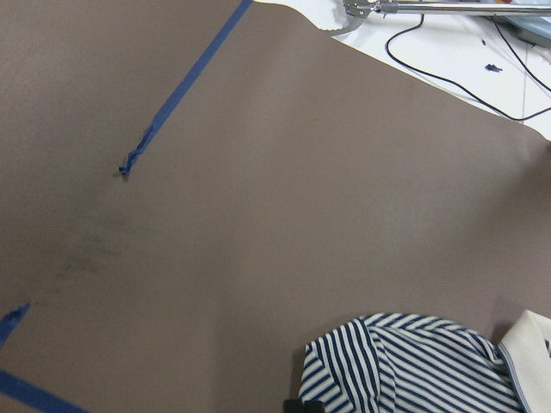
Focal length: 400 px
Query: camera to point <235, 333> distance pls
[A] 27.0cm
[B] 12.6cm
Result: A
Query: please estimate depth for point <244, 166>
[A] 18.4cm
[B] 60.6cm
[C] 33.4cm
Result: C
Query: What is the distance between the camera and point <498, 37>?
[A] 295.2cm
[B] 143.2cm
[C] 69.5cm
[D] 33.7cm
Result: C
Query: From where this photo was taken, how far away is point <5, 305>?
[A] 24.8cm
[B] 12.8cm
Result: A
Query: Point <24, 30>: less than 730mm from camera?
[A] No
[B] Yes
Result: B
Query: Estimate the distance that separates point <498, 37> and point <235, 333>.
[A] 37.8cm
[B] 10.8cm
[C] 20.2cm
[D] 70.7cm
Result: D
